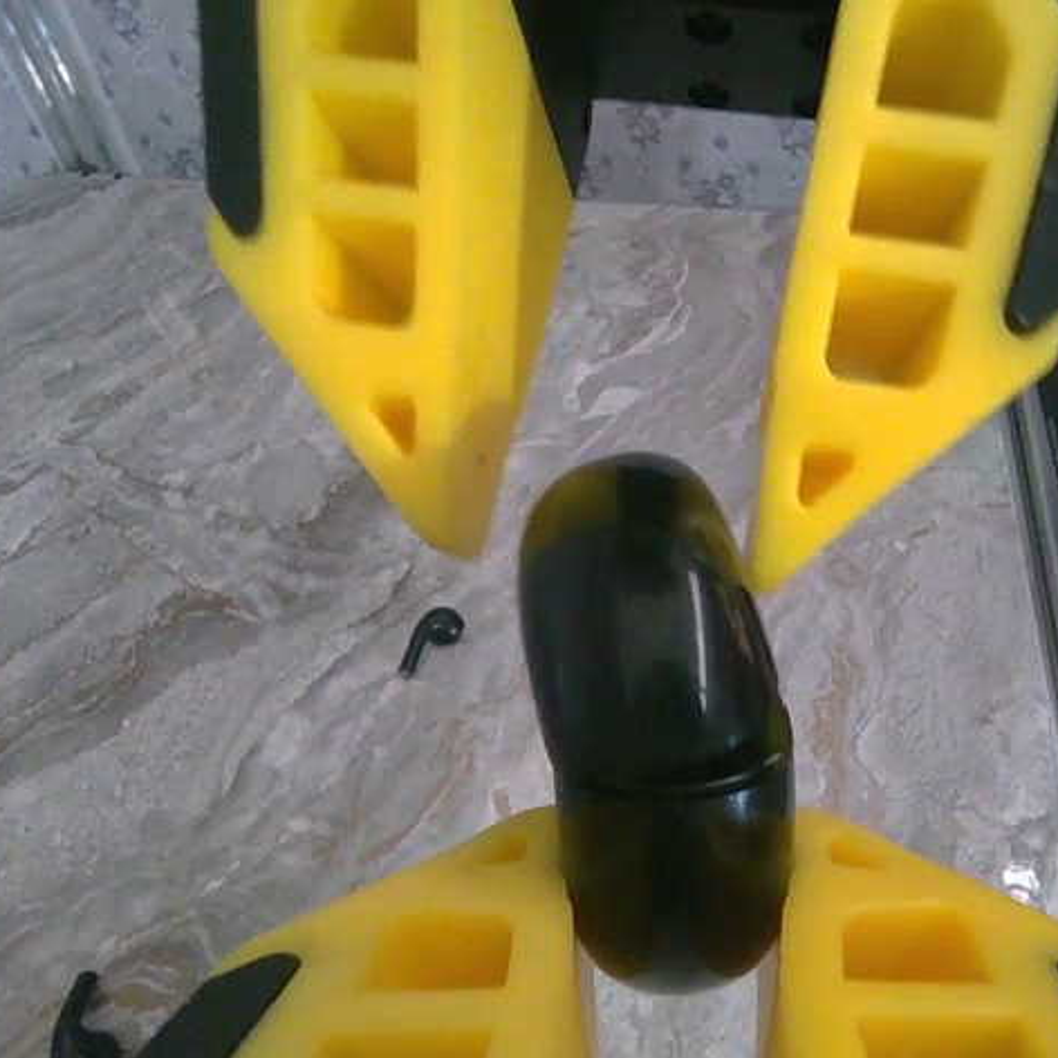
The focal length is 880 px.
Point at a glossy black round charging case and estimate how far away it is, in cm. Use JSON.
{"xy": [653, 763], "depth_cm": 6.4}
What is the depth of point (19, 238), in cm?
60.8
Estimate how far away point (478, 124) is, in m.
0.086
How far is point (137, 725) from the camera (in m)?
0.336
